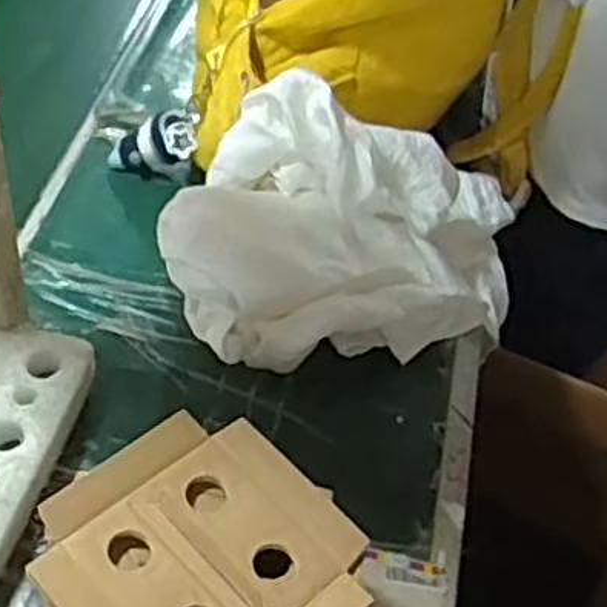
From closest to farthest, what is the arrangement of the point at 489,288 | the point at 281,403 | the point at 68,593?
the point at 68,593 → the point at 281,403 → the point at 489,288

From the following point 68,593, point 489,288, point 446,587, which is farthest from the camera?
point 489,288

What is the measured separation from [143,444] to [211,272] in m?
0.194

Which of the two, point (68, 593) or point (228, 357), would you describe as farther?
point (228, 357)

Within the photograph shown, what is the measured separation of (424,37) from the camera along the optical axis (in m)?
0.822

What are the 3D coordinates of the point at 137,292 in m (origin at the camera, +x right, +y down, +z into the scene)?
(-0.145, -0.009, 0.805)

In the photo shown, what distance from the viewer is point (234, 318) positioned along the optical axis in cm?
75.0

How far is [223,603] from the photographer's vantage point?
515mm

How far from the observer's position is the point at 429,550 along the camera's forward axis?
0.670 meters

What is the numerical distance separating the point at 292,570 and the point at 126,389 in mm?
254

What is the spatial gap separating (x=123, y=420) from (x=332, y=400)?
0.548ft

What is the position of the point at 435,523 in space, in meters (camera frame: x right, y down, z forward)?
(0.095, 0.160, 0.685)

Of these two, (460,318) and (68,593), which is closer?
(68,593)

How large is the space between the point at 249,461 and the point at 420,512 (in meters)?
0.171

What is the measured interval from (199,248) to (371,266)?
0.143 meters

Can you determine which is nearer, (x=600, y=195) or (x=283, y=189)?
(x=283, y=189)

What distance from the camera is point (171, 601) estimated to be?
20.07 inches

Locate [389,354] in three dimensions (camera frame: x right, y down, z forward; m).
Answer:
(0.070, 0.043, 0.784)

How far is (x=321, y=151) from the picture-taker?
0.743 metres

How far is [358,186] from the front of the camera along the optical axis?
740mm

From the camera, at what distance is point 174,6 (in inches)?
43.56

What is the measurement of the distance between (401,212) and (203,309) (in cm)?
17.8

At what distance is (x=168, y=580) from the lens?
51.7 cm
